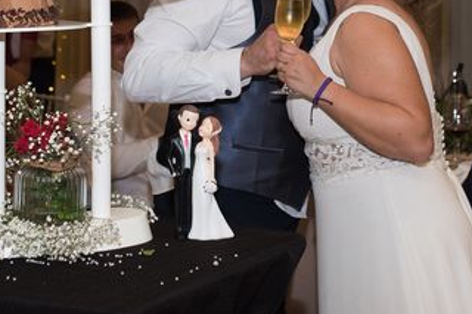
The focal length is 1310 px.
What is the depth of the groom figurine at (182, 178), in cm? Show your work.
Endpoints: (189, 105), (178, 233)
Actual size ≈ 26.0 cm
Apparent size = √((189 - 178)² + (233 - 105)²) = 128 px
Depth = focal length × actual size / apparent size = 1310 × 26.0 / 128 = 266.1 cm
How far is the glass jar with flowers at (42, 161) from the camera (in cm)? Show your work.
Endpoints: (29, 84), (44, 221)
Actual size ≈ 26.2 cm
Apparent size = √((44 - 29)² + (221 - 84)²) = 138 px
Depth = focal length × actual size / apparent size = 1310 × 26.2 / 138 = 248.7 cm
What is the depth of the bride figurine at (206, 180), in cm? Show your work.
Endpoints: (210, 116), (210, 240)
Actual size ≈ 25.0 cm
Apparent size = 240 - 116 = 124 px
Depth = focal length × actual size / apparent size = 1310 × 25.0 / 124 = 264.1 cm
